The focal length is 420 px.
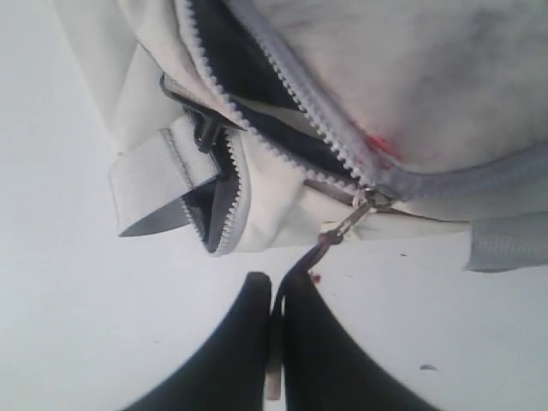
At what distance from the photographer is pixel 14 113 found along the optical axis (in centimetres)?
34.8

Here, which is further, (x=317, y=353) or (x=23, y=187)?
(x=23, y=187)

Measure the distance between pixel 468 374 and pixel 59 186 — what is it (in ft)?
1.180

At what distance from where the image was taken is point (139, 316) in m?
0.345

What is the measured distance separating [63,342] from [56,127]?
0.602 ft

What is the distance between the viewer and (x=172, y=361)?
35.3 centimetres

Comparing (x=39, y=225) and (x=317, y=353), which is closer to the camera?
(x=317, y=353)

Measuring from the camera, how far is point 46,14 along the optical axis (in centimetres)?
33.1

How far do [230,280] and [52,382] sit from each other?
0.188m

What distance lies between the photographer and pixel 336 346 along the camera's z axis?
80 millimetres

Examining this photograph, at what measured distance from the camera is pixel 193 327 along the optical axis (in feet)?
1.129

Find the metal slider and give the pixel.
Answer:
[373, 198]

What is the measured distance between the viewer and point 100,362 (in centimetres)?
35.4

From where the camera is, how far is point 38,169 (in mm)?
352

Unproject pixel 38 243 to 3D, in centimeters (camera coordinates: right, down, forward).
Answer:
(-19.7, 4.8, 35.9)

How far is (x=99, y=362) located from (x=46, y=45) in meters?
0.261

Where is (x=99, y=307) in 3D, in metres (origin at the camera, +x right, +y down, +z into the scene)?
(-0.144, 0.101, 0.354)

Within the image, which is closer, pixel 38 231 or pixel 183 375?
pixel 183 375
